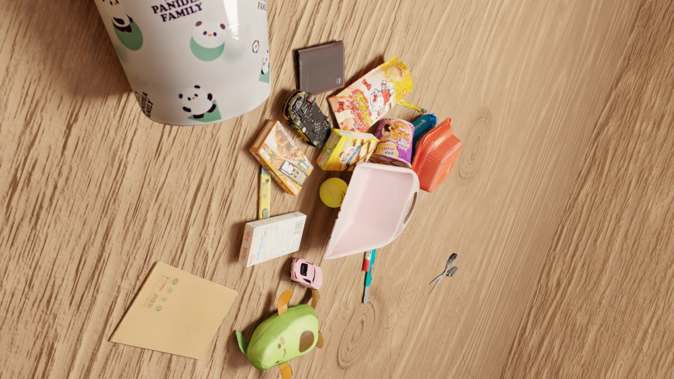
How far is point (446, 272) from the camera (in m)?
1.686
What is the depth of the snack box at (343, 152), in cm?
105.1
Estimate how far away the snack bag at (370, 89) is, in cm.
106.6
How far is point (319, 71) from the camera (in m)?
0.939
